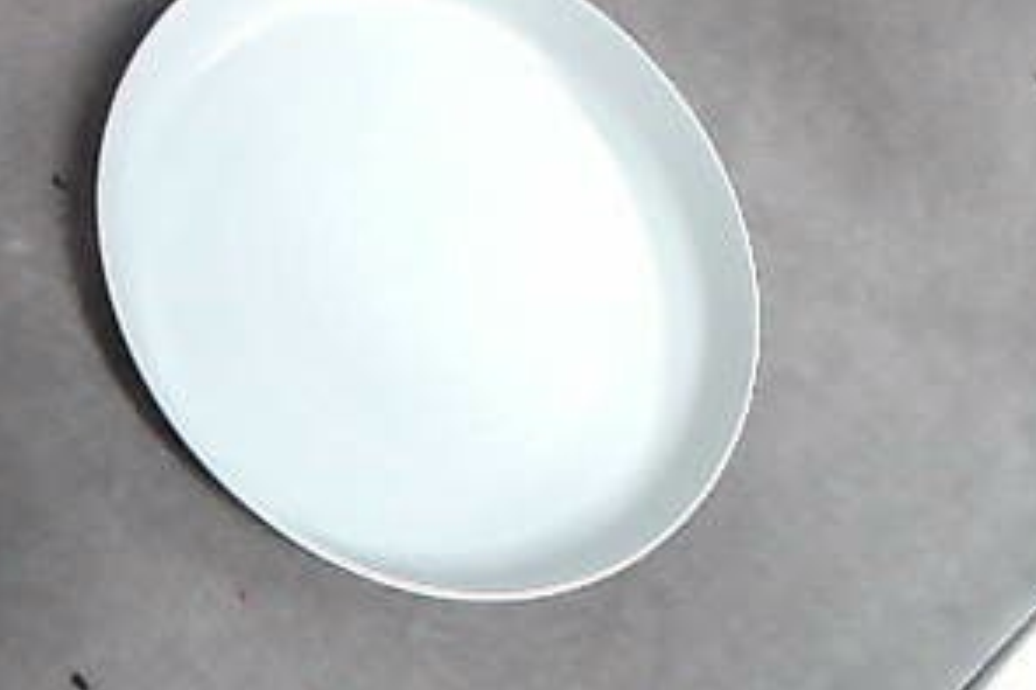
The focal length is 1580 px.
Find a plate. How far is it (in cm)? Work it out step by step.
Position in the image: (425, 257)
Endpoints: (148, 35), (709, 494)
Span in the image = √((709 − 148)² + (494 − 35)²) = 725 px
Actual span ≈ 18.7 cm
Depth = focal length × actual span / span in the image = 1580 × 18.7 / 725 = 40.8 cm
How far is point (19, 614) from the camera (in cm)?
35.7
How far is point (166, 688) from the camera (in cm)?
36.6
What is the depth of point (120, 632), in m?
0.36
